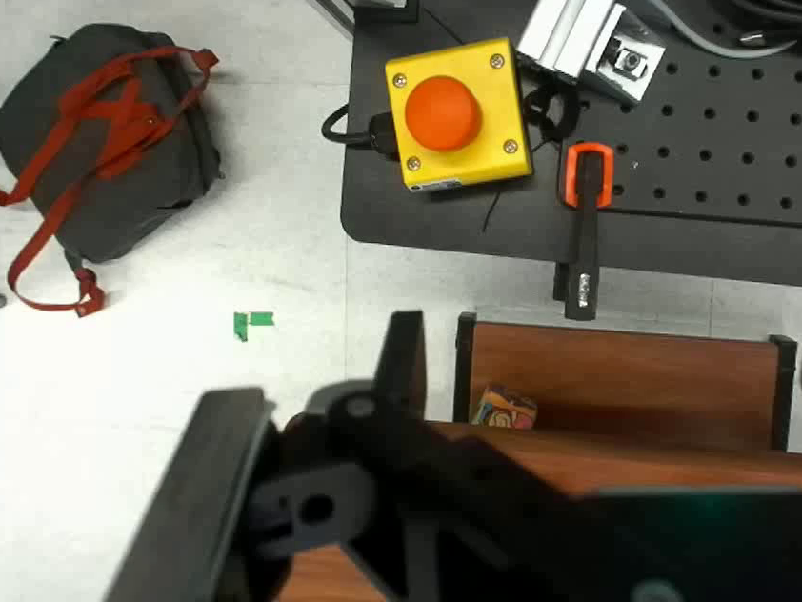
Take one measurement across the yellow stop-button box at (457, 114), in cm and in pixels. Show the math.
True size ≈ 8.1 cm
Edges: (446, 49), (469, 184)
Size in pixels = √((469 − 446)² + (184 − 49)²) = 137 px
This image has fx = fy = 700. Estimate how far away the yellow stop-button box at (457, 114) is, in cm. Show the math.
Depth = focal length × true size / size in pixels = 700 × 8.1 / 137 = 41.4 cm
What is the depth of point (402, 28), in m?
0.47
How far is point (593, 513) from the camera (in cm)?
8.3
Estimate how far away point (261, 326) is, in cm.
128.4
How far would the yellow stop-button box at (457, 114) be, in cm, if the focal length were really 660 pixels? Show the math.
Depth = focal length × true size / size in pixels = 660 × 8.1 / 137 = 39.0 cm
